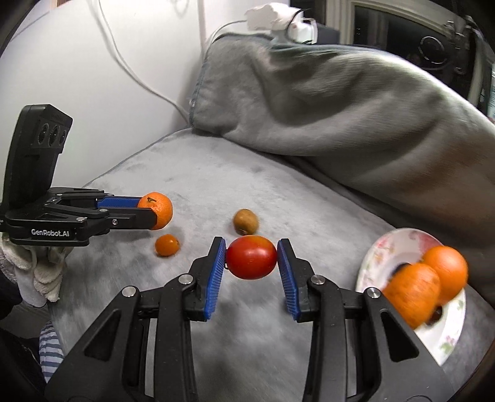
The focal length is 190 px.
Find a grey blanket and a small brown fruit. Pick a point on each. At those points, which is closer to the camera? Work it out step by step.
Grey blanket: pixel (370, 123), depth ≈ 17.0 cm
Small brown fruit: pixel (244, 219), depth ≈ 20.2 cm
Comparison: 17.0 < 20.2
Answer: grey blanket
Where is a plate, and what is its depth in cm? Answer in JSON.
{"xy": [404, 245], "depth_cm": 16.2}
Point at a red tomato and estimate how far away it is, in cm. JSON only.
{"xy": [251, 256], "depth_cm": 11.1}
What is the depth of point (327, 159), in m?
0.25
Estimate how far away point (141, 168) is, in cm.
30.9
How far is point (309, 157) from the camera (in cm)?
28.1
